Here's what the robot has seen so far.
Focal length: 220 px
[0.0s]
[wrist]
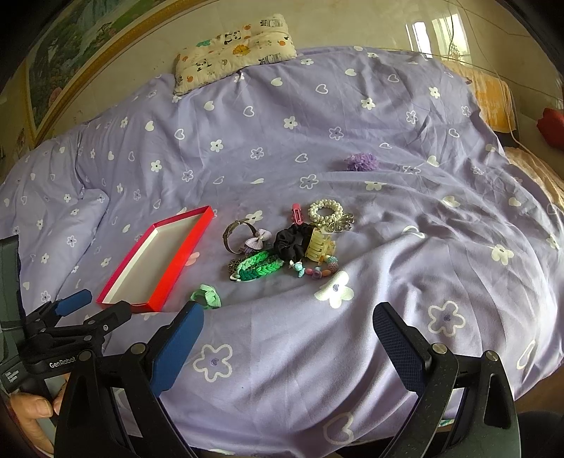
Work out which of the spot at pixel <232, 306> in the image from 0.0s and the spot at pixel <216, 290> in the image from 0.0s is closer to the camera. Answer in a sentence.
Comparing the spot at pixel <232, 306> in the image from 0.0s with the spot at pixel <216, 290> in the image from 0.0s, the nearer to the camera is the spot at pixel <232, 306> in the image from 0.0s.
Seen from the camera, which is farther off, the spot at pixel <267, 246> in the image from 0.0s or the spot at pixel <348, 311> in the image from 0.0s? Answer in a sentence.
Comparing how far the spot at pixel <267, 246> in the image from 0.0s and the spot at pixel <348, 311> in the image from 0.0s are from the camera, the farther is the spot at pixel <267, 246> in the image from 0.0s.
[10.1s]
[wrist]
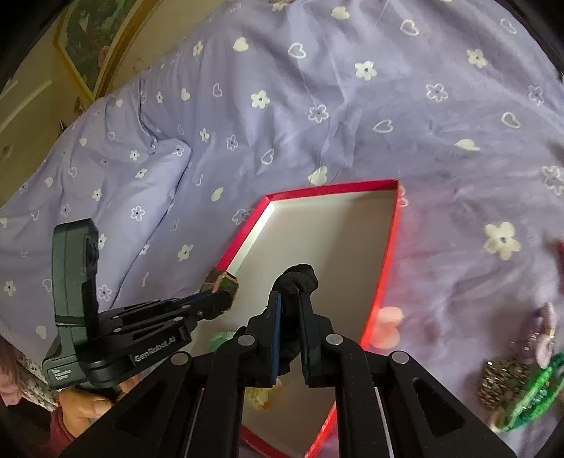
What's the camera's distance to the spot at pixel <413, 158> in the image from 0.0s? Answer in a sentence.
The distance between the lens and the spot at pixel <413, 158> in the image from 0.0s is 48.1 cm.
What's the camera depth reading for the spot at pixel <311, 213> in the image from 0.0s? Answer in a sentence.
The spot at pixel <311, 213> in the image from 0.0s sits 36.3 cm from the camera.
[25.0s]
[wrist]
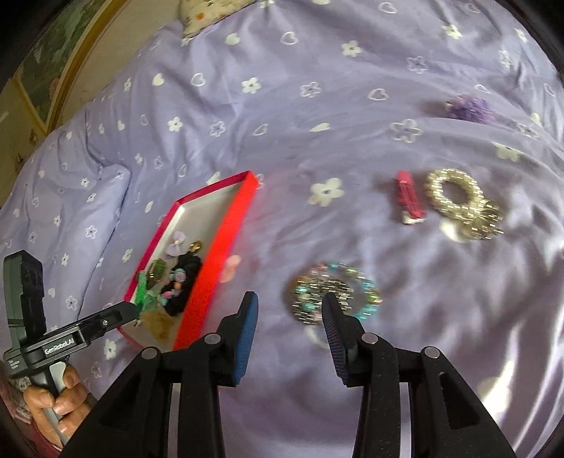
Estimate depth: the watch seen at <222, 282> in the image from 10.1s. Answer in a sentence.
The distance from the camera to the watch seen at <222, 282> in the image from 10.1s is 20.6 cm.
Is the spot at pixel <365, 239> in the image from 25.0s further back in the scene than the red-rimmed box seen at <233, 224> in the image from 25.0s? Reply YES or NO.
NO
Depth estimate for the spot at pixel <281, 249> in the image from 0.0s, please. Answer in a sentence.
The estimated depth of the spot at pixel <281, 249> in the image from 0.0s from the camera is 28.4 cm.
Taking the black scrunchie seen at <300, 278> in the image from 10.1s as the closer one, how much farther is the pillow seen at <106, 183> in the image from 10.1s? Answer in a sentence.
The depth gap between the black scrunchie seen at <300, 278> in the image from 10.1s and the farther pillow seen at <106, 183> in the image from 10.1s is 41.8 cm.
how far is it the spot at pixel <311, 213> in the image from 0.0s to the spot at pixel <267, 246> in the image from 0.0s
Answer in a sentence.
The real-world distance between the spot at pixel <311, 213> in the image from 0.0s and the spot at pixel <267, 246> in the image from 0.0s is approximately 9.5 cm.
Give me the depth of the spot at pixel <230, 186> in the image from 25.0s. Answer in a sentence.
The scene depth at the spot at pixel <230, 186> in the image from 25.0s is 35.0 cm.
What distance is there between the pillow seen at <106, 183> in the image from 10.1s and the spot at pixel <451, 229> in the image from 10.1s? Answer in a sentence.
As the crow flies, the pillow seen at <106, 183> in the image from 10.1s to the spot at pixel <451, 229> in the image from 10.1s is 91.4 cm.
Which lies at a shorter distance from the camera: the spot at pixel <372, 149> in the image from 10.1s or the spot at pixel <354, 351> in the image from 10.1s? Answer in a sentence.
Between the spot at pixel <372, 149> in the image from 10.1s and the spot at pixel <354, 351> in the image from 10.1s, the one that comes first in depth is the spot at pixel <354, 351> in the image from 10.1s.
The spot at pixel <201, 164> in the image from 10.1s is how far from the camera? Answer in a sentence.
The picture puts the spot at pixel <201, 164> in the image from 10.1s at a depth of 58.0 cm.
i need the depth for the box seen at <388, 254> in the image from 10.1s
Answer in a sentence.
The box seen at <388, 254> in the image from 10.1s has a depth from the camera of 16.7 cm.
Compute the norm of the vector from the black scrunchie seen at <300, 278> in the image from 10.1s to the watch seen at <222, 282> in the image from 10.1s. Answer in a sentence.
The actual distance between the black scrunchie seen at <300, 278> in the image from 10.1s and the watch seen at <222, 282> in the image from 10.1s is close to 10.1 cm.
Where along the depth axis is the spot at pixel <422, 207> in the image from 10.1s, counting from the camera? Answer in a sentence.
Seen from the camera, the spot at pixel <422, 207> in the image from 10.1s lies at a depth of 20.3 cm.
